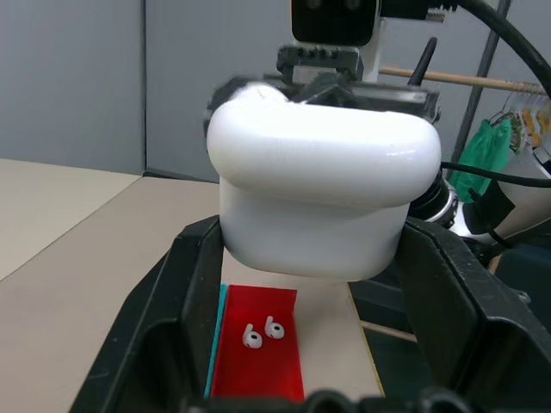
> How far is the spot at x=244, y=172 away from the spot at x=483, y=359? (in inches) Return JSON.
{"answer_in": 2.3}
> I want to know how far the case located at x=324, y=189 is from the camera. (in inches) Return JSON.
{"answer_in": 2.9}
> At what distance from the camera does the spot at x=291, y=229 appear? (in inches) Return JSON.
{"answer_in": 3.5}
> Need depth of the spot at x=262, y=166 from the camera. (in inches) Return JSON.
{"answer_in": 2.8}
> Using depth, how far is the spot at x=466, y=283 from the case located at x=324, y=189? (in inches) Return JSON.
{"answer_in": 1.3}
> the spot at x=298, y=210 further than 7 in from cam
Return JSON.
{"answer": false}
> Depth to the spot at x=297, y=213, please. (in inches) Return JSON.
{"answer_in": 3.4}
